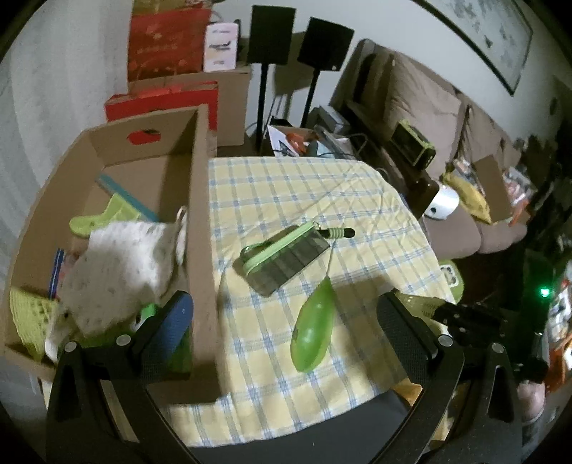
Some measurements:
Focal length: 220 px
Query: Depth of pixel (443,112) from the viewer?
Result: 75.5cm
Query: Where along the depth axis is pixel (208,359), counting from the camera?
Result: 10.0cm
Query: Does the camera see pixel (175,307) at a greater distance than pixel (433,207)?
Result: no
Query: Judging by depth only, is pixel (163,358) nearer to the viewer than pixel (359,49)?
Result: yes
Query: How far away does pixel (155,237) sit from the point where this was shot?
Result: 19.1cm
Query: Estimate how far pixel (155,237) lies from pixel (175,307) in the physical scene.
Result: 13.4cm
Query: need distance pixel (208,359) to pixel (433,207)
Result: 78.7cm
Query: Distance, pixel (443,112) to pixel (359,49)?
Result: 51.2cm
